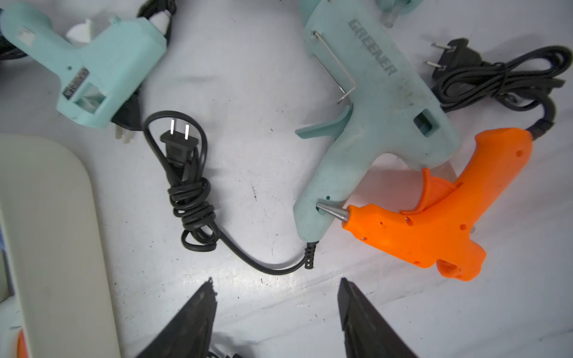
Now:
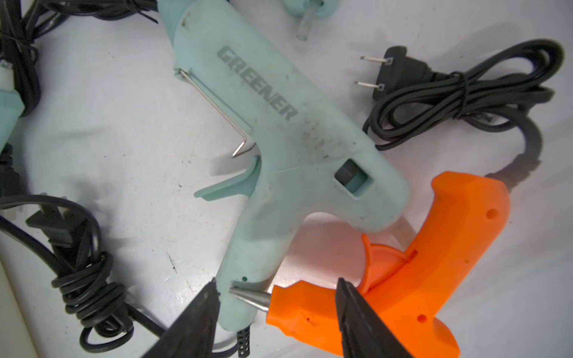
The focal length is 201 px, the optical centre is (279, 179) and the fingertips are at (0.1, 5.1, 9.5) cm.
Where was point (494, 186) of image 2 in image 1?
[524, 134]
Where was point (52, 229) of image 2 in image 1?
[177, 145]
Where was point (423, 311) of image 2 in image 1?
[465, 222]
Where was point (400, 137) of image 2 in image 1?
[456, 104]
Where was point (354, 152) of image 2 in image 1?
[430, 104]
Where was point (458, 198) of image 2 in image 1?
[497, 142]
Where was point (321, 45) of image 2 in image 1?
[400, 34]
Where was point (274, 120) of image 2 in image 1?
[379, 75]
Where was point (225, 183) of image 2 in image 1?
[321, 124]
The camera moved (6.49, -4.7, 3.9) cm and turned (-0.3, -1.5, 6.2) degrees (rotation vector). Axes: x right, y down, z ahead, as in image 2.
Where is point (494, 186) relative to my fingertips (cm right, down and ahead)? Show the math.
Same point in image 1: (524, 134)
Lens distortion: small
With the camera's turn undone = (524, 134) rotated by (0.3, 1.5, -6.2) degrees = (531, 104)
Disparity in y = 104 - 186 = -82 px
Pixels from centre = 104 - 179 = -75 px
Depth = (focal length × move down - pixels from centre × move ahead) / disparity = (201 × (-4.7) - (-75) × 3.9) / (-82) = (-944.7 - (-292.5)) / (-82) = -652.2 / (-82) = 8.0 cm
Right of the camera = (x - centre x) × depth / focal length = (494 - 279) × 8.0 / 201 = 8.6 cm
Down from the camera = (y - centre y) × depth / focal length = (186 - 179) × 8.0 / 201 = 0.3 cm
Offset = (right, down, depth) - fingertips = (8.6, 0.3, 8.0) - (0.1, 5.1, 9.5) = (8.5, -4.8, -1.5) cm
Would the fingertips close on that exact spot? no
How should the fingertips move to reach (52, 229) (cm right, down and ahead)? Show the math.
Same point in image 1: (177, 145)
Lens distortion: small
With the camera's turn undone = (177, 145) rotated by (0.3, 1.5, -6.2) degrees = (180, 155)
Disparity in x = 180 - 52 = 128 px
Pixels from centre = 180 - 279 = -99 px
Depth = (focal length × move right - pixels from centre × move ahead) / disparity = (201 × 6.49 - (-99) × 3.9) / 128 = (1304.49 - (-386.1)) / 128 = 1690.59 / 128 = 13.2 cm
Right of the camera ≈ -15.0 cm
Down from the camera ≈ 3.1 cm
Offset = (right, down, depth) - fingertips = (-15.0, 3.1, 13.2) - (0.1, 5.1, 9.5) = (-15.1, -2.0, 3.7) cm
Would the fingertips close on that exact spot? no
